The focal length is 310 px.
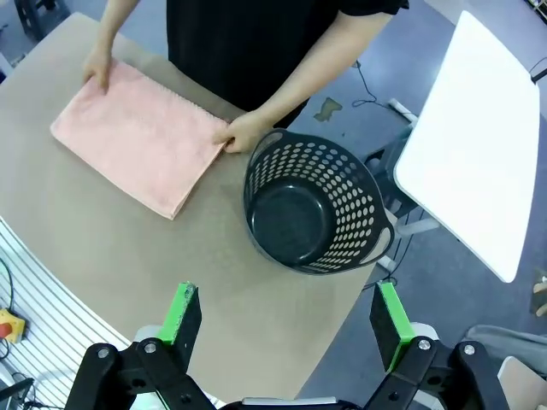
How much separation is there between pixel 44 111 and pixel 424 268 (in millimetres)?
1967

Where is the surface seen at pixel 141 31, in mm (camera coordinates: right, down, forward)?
(-900, -1212, 1706)

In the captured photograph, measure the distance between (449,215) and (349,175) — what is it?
432mm

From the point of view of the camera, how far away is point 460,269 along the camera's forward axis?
69.24 inches

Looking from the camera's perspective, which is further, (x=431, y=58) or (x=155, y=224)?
(x=431, y=58)

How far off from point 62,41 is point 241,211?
78.1 centimetres

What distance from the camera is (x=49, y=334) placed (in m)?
0.65

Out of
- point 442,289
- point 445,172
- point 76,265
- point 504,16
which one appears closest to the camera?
point 76,265

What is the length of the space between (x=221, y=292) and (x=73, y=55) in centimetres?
78.9

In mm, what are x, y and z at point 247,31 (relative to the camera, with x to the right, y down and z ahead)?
(-52, -341, 518)

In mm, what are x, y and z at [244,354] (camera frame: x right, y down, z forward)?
(-65, 312, 620)

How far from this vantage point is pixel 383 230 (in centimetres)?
51.0

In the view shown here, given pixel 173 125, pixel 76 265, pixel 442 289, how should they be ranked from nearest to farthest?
pixel 76 265
pixel 173 125
pixel 442 289

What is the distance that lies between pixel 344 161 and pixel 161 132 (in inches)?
16.94

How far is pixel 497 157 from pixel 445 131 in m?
0.27

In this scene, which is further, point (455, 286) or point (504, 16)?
point (504, 16)

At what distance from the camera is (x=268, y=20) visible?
48.3cm

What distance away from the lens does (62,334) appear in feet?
2.17

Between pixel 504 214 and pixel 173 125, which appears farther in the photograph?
pixel 504 214

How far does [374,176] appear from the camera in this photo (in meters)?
1.37

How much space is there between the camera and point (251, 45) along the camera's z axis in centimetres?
55.1

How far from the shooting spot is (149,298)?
607mm

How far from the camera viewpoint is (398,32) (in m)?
2.14
